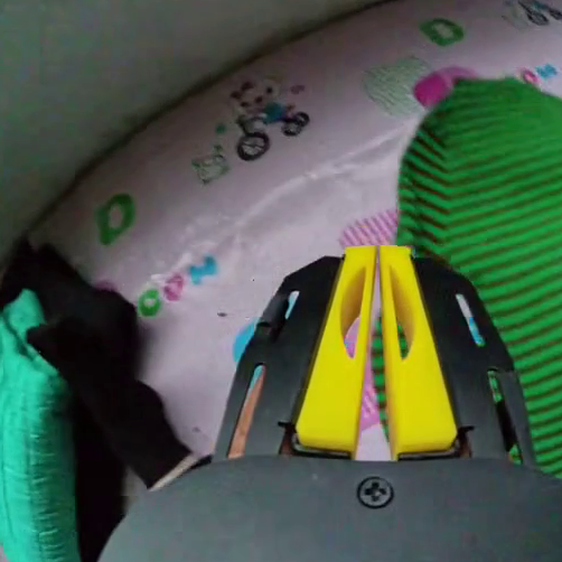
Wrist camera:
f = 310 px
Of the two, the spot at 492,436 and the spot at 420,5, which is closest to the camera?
The spot at 492,436.
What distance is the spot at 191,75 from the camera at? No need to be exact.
482 millimetres.
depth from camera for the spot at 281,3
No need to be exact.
407 millimetres.
